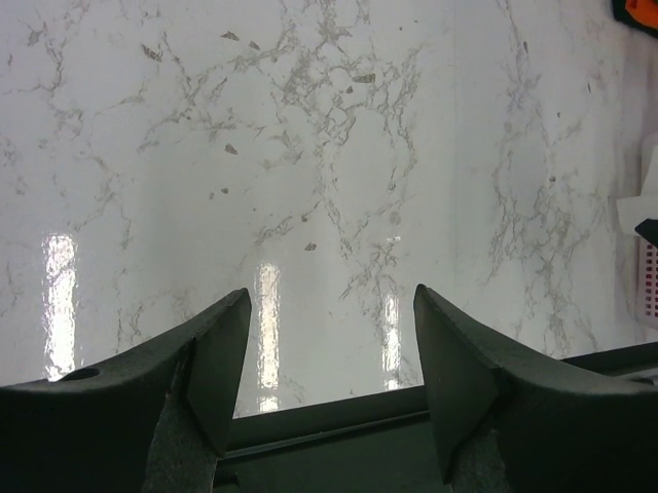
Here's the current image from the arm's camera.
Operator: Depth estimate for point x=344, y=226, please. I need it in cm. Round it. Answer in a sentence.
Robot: The z-distance from the camera to point x=344, y=226 is 37 cm.
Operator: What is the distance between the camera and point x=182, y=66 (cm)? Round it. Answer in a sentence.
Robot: The range from the camera to point x=182, y=66 is 30 cm.
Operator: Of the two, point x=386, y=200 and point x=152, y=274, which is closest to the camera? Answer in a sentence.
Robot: From the camera's viewpoint, the closer of point x=386, y=200 and point x=152, y=274 is point x=152, y=274.
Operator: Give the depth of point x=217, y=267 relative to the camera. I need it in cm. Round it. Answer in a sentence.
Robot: The depth of point x=217, y=267 is 32 cm.
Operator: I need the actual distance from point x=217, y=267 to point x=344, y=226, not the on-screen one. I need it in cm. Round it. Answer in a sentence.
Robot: In the real scene, point x=217, y=267 and point x=344, y=226 are separated by 12 cm, point to point.
